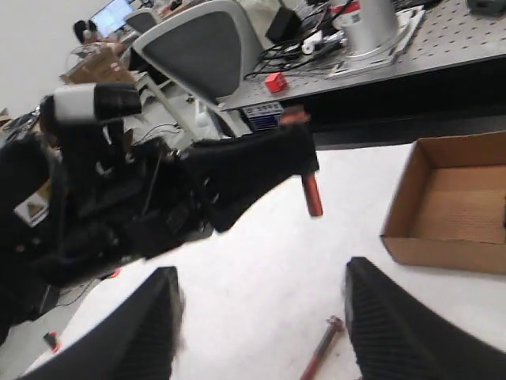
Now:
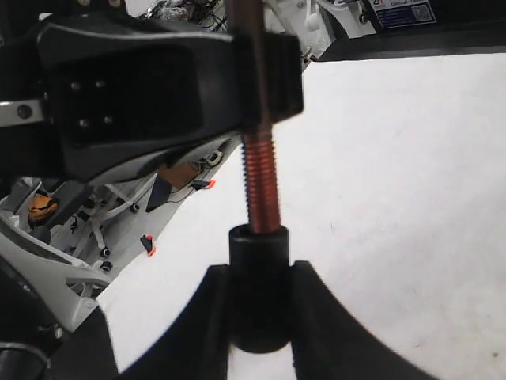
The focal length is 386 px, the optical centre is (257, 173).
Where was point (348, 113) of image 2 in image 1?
hidden
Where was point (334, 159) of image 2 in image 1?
hidden
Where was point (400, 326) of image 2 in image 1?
[291, 336]
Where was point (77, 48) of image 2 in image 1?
moved
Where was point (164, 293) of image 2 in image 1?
hidden
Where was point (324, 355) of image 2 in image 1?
on the gripper
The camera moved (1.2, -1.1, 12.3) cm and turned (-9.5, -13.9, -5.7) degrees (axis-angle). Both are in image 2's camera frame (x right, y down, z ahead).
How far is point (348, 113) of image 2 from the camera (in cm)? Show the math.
Match in image 1: hidden, so can't triangulate
Estimated depth ≈ 62.7 cm
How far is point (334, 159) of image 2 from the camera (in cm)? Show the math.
Match in image 1: hidden, so can't triangulate
Estimated depth ≈ 56.6 cm
